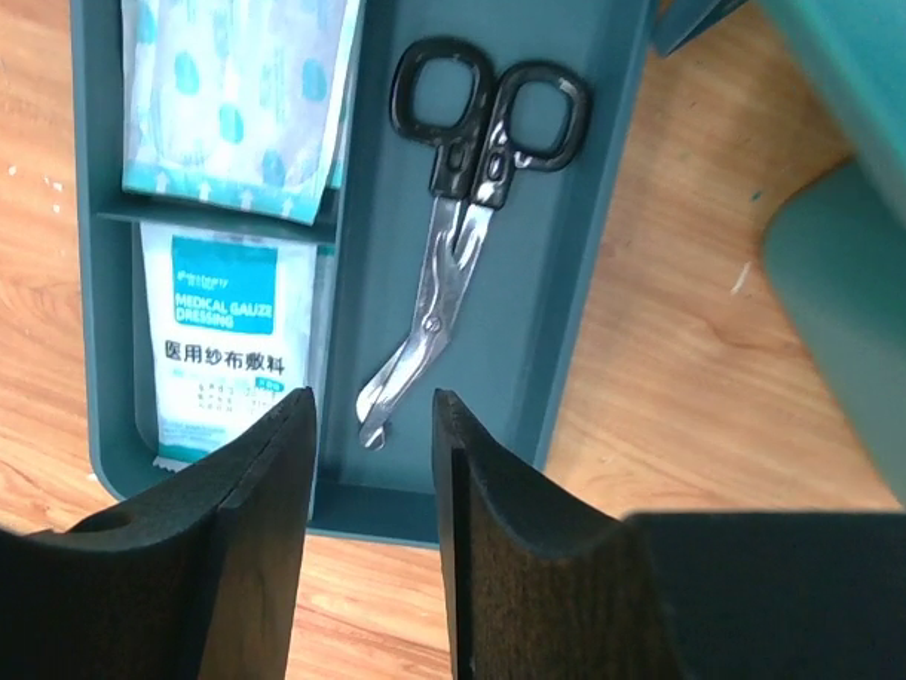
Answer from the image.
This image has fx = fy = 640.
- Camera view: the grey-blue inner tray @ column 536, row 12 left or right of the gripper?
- I'm going with right.
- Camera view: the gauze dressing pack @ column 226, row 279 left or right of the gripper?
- I'm going with left.
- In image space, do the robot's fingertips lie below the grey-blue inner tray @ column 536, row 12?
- Yes.
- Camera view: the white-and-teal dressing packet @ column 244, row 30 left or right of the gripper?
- I'm going with left.
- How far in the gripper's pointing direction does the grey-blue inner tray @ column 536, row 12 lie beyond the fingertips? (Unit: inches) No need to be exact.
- Looks like 5 inches.
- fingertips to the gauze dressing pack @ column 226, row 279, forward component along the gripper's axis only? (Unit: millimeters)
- Around 66 millimeters forward.
